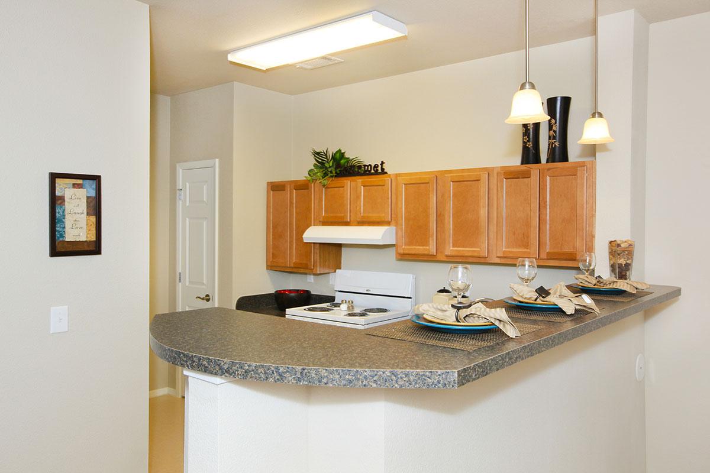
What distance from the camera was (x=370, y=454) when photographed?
151cm

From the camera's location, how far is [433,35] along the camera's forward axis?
3.52 metres

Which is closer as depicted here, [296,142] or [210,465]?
[210,465]

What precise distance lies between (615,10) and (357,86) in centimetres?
221

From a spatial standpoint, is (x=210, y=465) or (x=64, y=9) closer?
(x=210, y=465)

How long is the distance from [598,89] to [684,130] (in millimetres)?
583

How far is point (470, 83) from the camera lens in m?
4.08

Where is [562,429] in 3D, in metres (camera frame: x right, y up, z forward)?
(0.91, -0.84, 2.36)

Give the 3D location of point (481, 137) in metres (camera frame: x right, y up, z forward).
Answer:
(0.95, 0.74, 4.02)

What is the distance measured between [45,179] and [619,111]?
3.17m

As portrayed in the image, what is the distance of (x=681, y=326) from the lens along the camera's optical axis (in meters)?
3.30

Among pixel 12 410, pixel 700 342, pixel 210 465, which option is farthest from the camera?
pixel 700 342

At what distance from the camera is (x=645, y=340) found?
341cm

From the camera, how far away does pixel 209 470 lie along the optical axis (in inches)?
58.9

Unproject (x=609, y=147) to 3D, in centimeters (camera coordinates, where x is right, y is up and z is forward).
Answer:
(152, 53, 321)

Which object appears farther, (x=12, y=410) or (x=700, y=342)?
(x=700, y=342)

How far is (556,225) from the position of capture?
3309 millimetres

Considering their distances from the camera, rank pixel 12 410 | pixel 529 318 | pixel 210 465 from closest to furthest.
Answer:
pixel 210 465, pixel 529 318, pixel 12 410

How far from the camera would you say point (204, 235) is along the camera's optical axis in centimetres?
499

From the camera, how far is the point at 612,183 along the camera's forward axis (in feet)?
10.5

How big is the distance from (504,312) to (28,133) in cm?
232

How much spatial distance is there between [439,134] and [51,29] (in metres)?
2.71

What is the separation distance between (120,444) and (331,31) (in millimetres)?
2643
